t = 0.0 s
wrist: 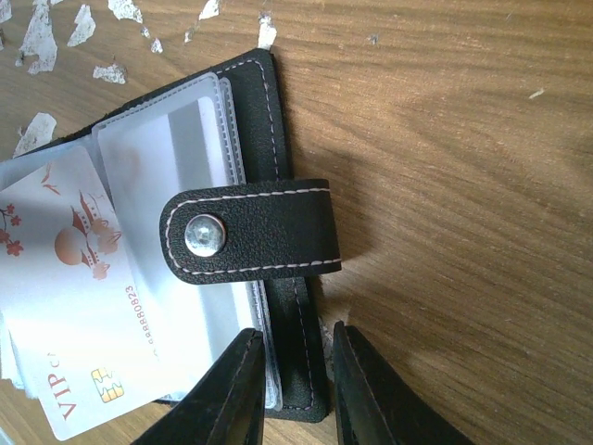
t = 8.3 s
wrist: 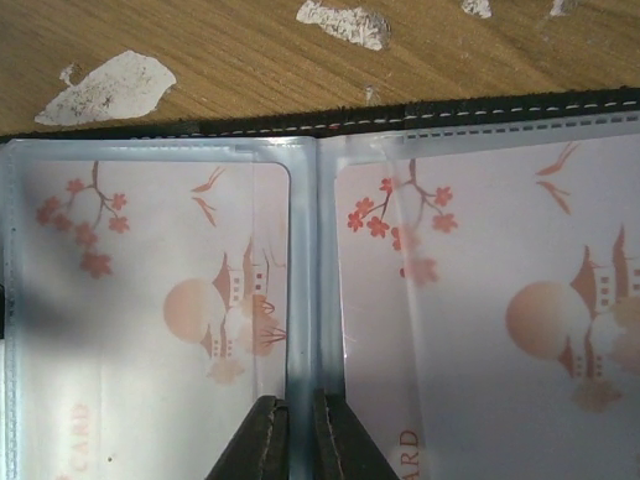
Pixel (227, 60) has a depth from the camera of 4.1 inches.
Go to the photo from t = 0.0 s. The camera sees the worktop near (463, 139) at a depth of 3.2 inches.
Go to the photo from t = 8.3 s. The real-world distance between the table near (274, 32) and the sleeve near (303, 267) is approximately 2.0 inches.
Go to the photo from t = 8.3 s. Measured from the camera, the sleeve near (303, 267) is 3.6 inches away.
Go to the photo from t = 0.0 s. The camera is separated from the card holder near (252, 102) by 3.9 inches.
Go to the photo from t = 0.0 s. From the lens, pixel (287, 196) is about 3.1 inches away.
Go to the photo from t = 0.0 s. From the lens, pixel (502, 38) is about 3.0 inches away.
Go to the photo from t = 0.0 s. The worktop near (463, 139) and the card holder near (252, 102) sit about 2.2 inches from each other.
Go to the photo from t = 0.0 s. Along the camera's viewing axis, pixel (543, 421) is 3.0 inches out.
